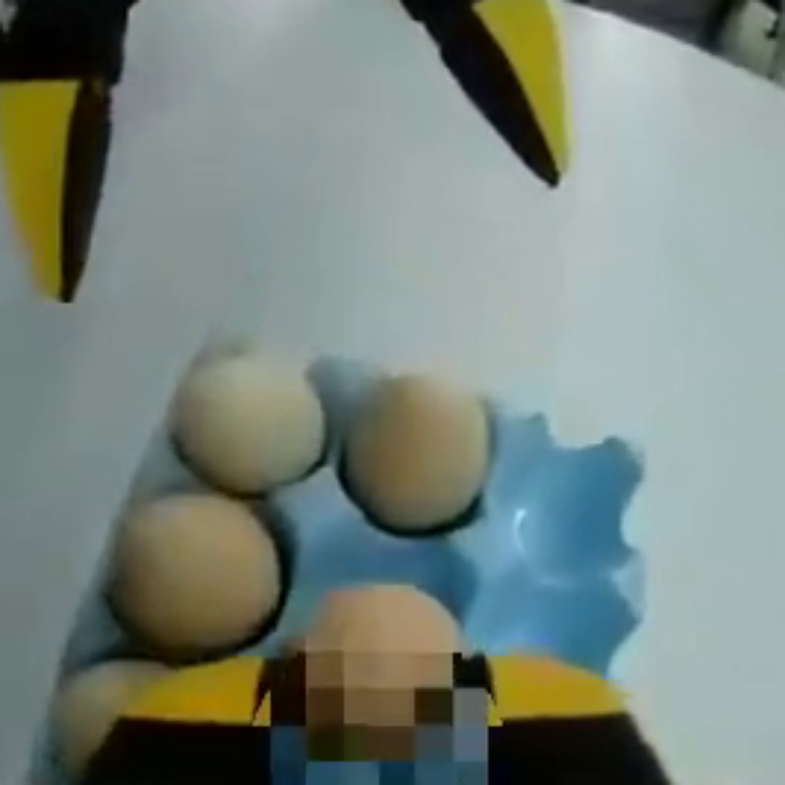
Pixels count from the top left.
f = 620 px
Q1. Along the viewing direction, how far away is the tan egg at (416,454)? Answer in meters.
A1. 0.163

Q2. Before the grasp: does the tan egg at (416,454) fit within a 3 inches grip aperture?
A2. yes

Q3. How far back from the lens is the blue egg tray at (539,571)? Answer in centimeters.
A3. 16.9

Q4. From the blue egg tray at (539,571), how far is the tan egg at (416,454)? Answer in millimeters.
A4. 52

